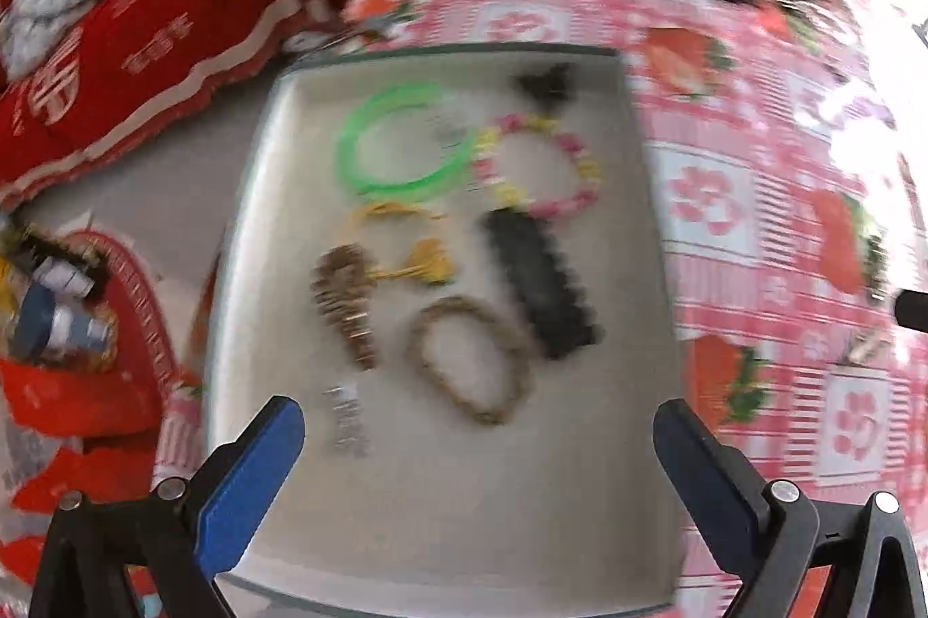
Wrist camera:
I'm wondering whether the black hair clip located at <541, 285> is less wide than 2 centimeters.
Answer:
no
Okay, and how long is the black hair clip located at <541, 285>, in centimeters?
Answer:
approx. 7.9 centimeters
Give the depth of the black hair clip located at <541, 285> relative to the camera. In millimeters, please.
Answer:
approx. 196 millimeters
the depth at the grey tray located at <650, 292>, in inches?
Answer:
approx. 7.3 inches
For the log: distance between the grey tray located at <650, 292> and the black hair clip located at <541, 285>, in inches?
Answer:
approx. 2.1 inches
